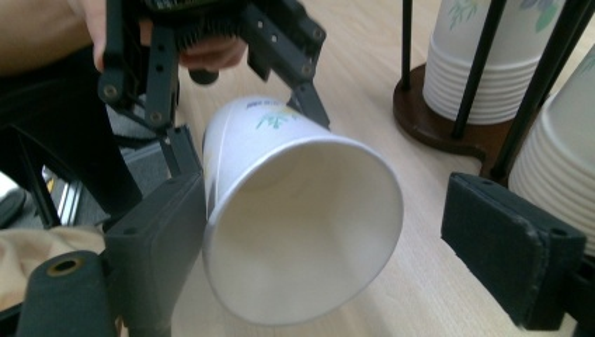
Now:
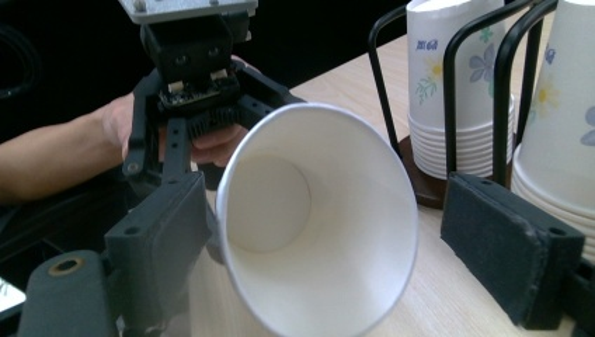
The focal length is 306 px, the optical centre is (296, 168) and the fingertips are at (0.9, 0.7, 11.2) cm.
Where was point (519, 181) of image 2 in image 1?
[541, 134]
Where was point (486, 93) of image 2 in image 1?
[533, 24]
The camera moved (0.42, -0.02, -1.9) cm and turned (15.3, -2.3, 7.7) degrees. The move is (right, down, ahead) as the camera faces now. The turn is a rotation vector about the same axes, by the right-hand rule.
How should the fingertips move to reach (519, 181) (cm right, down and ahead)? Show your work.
In image 1: (541, 134)
Lens distortion: small
Corrected for the turn = (541, 134) rotated by (-15.3, 2.3, -7.7) degrees = (558, 182)
Parallax in x = 558 − 519 = 39 px
Pixels from centre = 558 − 296 = 262 px
Depth = (focal length × move right − pixels from centre × move ahead) / parallax = (306 × 0.42 − 262 × (-1.9)) / 39 = (128.52 − (-497.8)) / 39 = 626.32 / 39 = 16.1 cm
Right of the camera ≈ 11.9 cm
Down from the camera ≈ 0.7 cm
Offset = (right, down, depth) − fingertips = (11.9, 0.7, 16.1) − (0.9, 0.7, 11.2) = (11.0, 0.0, 4.9) cm
Would closing now pinch that exact spot? no
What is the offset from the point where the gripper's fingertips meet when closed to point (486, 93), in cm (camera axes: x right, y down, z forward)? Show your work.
In image 1: (533, 24)
Lens distortion: small
Corrected for the turn = (533, 24) rotated by (-15.3, 2.3, -7.7) degrees = (514, 84)
Parallax in x = 514 − 486 = 28 px
Pixels from centre = 514 − 296 = 218 px
Depth = (focal length × move right − pixels from centre × move ahead) / parallax = (306 × 0.42 − 218 × (-1.9)) / 28 = (128.52 − (-414.2)) / 28 = 542.72 / 28 = 19.4 cm
Right of the camera = (x − centre x) × depth / focal length = (486 − 296) × 19.4 / 306 = 12.0 cm
Down from the camera = (y − centre y) × depth / focal length = (93 − 168) × 19.4 / 306 = -4.8 cm
Offset = (right, down, depth) − fingertips = (12.0, -4.8, 19.4) − (0.9, 0.7, 11.2) = (11.1, -5.5, 8.2) cm
Would closing now pinch that exact spot? no
